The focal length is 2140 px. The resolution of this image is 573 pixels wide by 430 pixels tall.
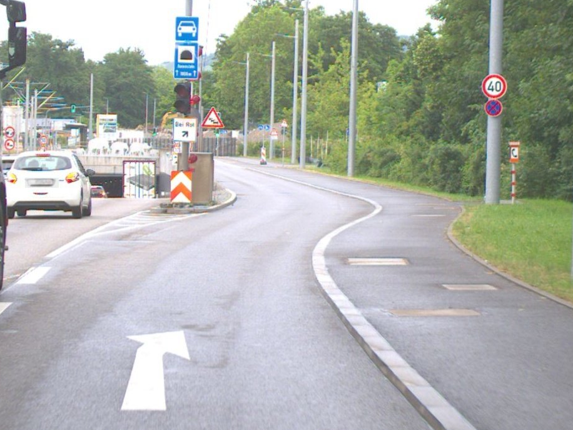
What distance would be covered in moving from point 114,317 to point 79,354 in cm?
355

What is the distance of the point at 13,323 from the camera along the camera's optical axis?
17.9 meters

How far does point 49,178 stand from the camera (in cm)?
4488

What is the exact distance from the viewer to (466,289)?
21517mm

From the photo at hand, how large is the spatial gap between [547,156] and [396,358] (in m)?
43.9

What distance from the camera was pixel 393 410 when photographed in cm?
1235

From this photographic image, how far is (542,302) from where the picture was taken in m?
19.7

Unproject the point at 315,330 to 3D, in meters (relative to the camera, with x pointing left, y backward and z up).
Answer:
(-0.24, -17.73, -0.95)

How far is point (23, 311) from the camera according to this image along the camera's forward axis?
64.1ft

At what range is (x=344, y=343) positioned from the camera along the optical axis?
1661cm

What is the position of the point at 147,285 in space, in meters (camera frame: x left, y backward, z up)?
(1.49, -23.05, -0.75)

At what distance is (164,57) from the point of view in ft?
171

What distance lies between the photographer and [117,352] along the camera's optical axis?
15.6 meters

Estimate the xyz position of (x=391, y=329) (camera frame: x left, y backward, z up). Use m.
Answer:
(-0.83, -17.06, -0.90)

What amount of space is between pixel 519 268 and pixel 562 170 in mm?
34436

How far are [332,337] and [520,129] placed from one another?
47.7 m

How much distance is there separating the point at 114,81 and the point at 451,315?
34.4 meters

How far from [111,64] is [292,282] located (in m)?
29.2
